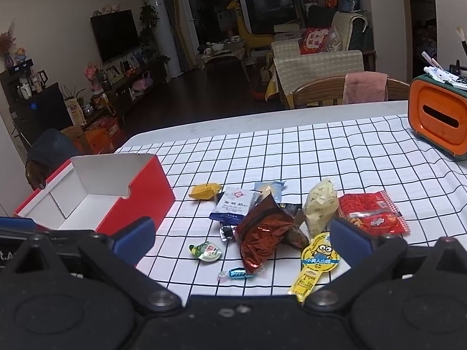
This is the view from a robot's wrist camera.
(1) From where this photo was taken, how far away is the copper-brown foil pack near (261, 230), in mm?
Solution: It's roughly 347 mm from the lens.
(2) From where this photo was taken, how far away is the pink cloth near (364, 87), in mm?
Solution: It's roughly 855 mm from the lens.
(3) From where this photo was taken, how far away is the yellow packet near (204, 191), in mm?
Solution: It's roughly 504 mm from the lens.
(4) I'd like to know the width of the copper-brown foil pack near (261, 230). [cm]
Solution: Close to 8 cm.
